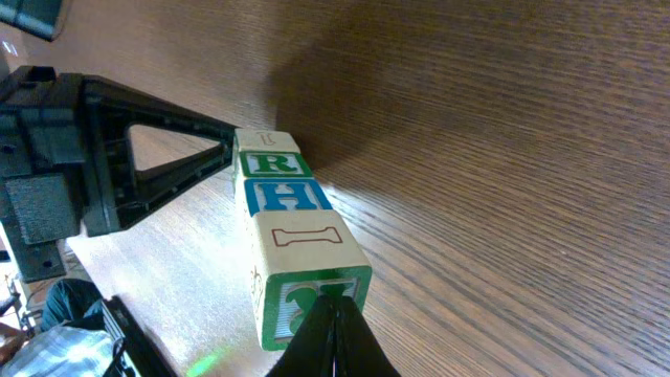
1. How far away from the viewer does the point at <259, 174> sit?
Approximately 14.2 centimeters.
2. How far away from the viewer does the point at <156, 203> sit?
Approximately 17.0 centimeters.
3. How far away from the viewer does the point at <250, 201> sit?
Approximately 12.3 centimeters.
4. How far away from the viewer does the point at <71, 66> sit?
Approximately 45.6 centimeters.
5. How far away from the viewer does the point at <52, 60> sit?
Approximately 51.1 centimeters.
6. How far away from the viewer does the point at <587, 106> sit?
Approximately 10.4 centimeters.
